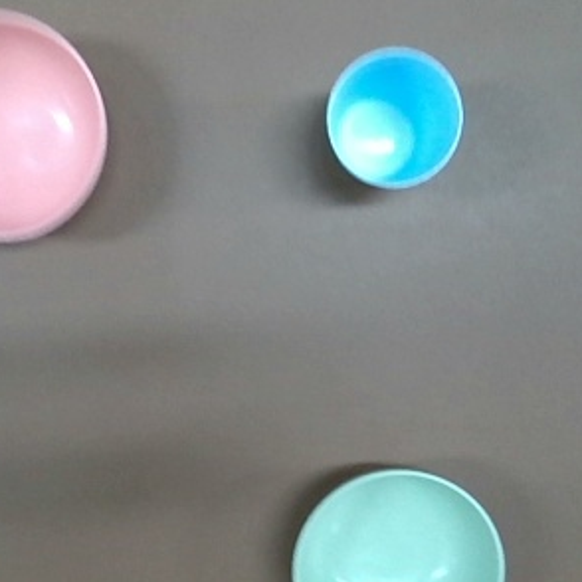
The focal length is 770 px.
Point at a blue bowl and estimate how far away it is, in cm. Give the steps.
Location: (392, 113)
Edges: (394, 48), (394, 189)
Size in the image = 189 - 48 = 141 px
True size ≈ 8.6 cm
Depth = focal length · true size / size in the image = 770 · 8.6 / 141 = 47.0 cm
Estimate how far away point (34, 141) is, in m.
0.50
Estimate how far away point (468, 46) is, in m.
0.50
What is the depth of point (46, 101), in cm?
49.2
